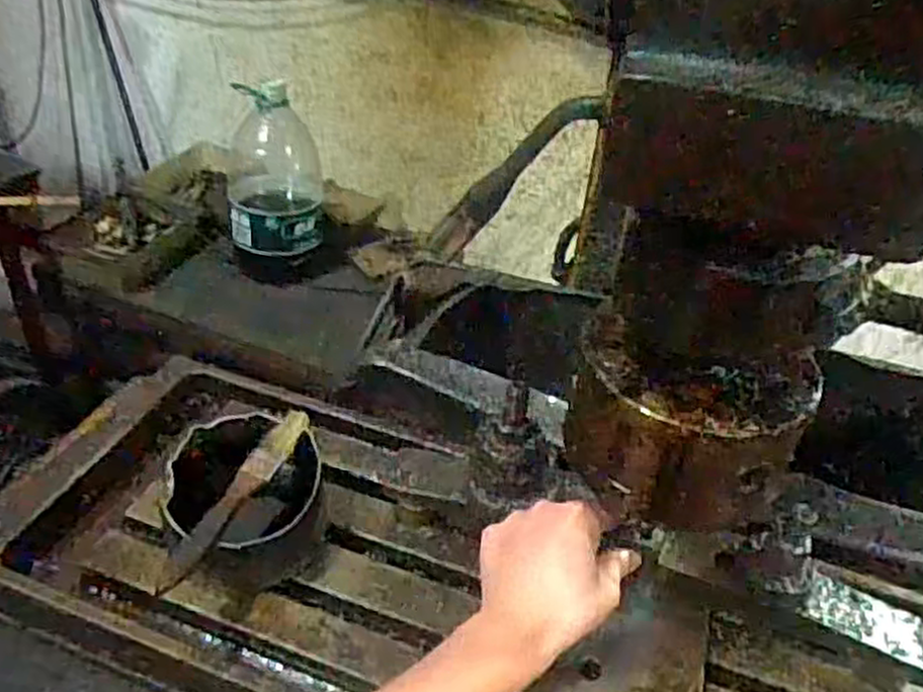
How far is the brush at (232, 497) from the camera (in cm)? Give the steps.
Opposite edges: (304, 413), (153, 594)
True size parallel to the image plane ≈ 15.0 cm
Size in pixels = √((304 - 153)² + (594 - 413)²) = 236 px
Focal length ≈ 790 px
Depth = focal length · true size / size in pixels = 790 · 15.0 / 236 = 50.2 cm
